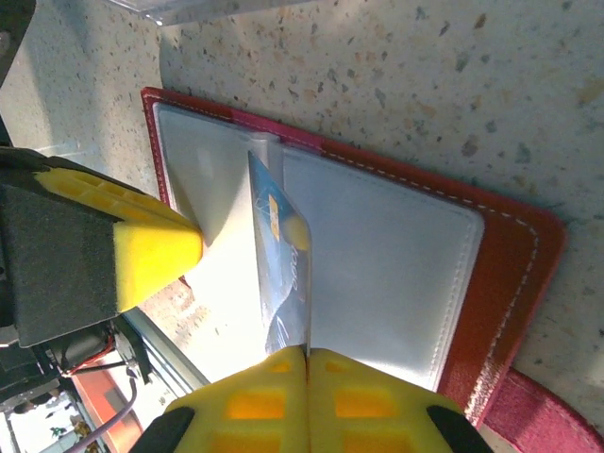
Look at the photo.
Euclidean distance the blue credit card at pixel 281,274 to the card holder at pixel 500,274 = 5.4 centimetres
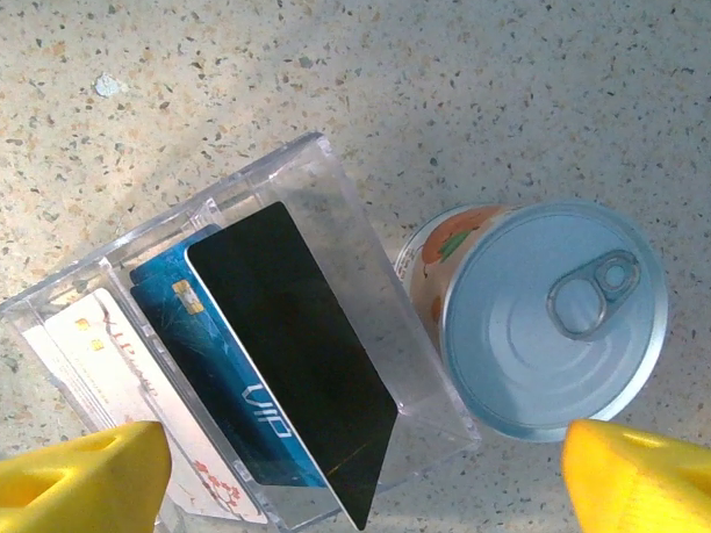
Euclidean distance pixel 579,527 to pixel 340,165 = 21.1 centimetres
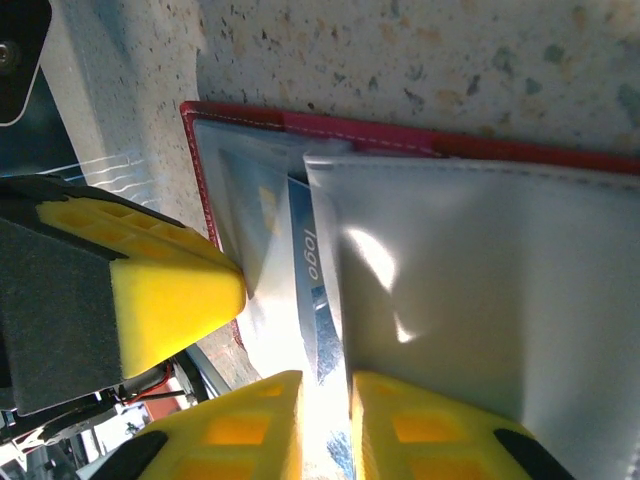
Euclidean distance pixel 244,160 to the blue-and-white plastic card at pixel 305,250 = 3.0 centimetres
